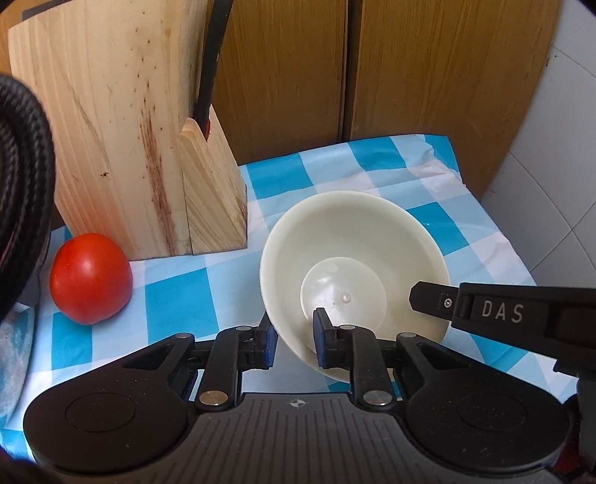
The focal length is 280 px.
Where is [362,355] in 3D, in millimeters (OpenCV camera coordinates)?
(20, 33, 82)

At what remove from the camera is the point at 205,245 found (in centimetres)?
21.4

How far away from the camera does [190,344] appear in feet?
0.30

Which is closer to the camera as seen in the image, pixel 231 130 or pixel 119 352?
pixel 119 352

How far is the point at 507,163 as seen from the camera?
0.43 metres

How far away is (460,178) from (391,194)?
0.436ft

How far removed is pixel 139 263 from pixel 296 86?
21.4 centimetres

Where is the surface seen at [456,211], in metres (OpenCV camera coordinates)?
(0.160, -0.040, 0.247)

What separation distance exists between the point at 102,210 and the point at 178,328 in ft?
0.34

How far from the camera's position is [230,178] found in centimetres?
21.2

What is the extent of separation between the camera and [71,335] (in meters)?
0.17

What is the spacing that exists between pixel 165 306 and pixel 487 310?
20.4 centimetres

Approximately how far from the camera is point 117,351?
0.17m

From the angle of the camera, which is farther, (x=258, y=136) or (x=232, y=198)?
(x=258, y=136)

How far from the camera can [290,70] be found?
21.3 centimetres

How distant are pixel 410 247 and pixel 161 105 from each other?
16.6 centimetres

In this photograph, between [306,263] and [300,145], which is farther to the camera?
[300,145]

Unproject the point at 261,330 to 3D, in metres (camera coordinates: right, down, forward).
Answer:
(-0.015, 0.033, 0.114)

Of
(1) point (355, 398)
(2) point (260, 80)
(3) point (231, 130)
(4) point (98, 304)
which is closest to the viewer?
(1) point (355, 398)

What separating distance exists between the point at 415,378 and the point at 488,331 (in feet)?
0.12

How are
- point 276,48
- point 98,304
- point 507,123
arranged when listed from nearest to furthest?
point 98,304 → point 276,48 → point 507,123

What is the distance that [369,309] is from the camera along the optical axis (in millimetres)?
171

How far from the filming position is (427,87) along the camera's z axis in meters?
0.26
